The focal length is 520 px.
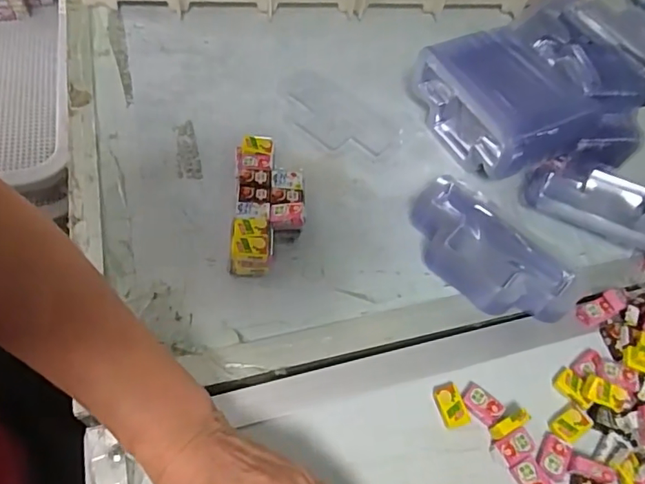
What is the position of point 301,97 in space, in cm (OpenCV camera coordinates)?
(-2.2, -14.4, 51.6)

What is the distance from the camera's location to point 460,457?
1.153 ft

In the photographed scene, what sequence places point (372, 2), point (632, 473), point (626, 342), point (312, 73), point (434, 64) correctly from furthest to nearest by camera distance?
point (372, 2) → point (312, 73) → point (434, 64) → point (626, 342) → point (632, 473)

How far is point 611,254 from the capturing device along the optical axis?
0.46m

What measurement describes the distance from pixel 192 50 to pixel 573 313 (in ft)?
1.45

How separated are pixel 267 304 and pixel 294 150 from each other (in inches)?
6.28

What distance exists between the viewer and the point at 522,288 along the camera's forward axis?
385 mm

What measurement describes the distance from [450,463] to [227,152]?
309 millimetres

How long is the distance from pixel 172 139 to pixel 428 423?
1.074 ft

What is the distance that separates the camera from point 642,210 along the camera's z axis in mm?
461

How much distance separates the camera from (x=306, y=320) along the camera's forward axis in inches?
15.46

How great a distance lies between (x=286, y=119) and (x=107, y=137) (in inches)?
6.61

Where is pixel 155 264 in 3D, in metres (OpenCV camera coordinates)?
(-0.132, 0.018, 0.406)

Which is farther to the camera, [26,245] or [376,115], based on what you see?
[376,115]

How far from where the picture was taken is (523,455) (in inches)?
13.59

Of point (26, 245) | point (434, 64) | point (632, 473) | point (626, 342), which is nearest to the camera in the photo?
point (26, 245)

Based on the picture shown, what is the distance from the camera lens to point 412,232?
44.3 cm

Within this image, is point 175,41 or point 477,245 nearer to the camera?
point 477,245

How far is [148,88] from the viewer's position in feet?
1.69

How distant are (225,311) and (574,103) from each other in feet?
1.17

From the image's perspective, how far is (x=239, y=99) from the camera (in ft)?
1.66

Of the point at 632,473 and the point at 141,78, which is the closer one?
the point at 632,473

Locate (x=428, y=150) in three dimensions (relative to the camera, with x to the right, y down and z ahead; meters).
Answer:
(0.102, -0.088, 0.499)
